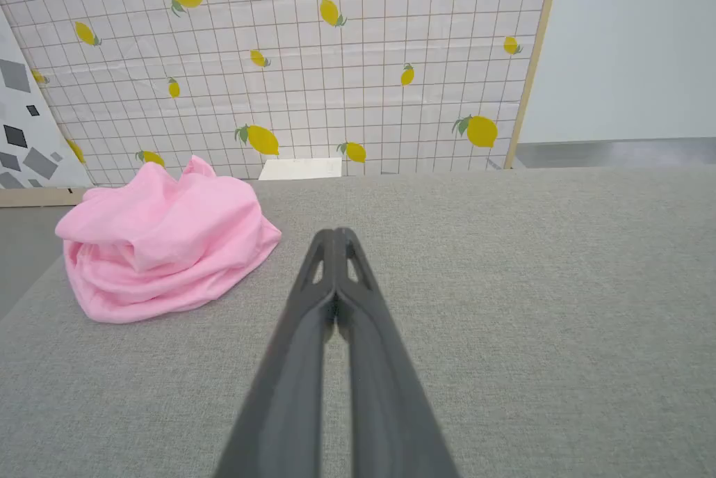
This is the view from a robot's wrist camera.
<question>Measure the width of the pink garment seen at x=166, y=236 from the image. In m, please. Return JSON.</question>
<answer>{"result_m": 0.182}</answer>
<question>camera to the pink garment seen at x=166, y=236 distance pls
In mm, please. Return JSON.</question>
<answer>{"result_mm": 262}</answer>
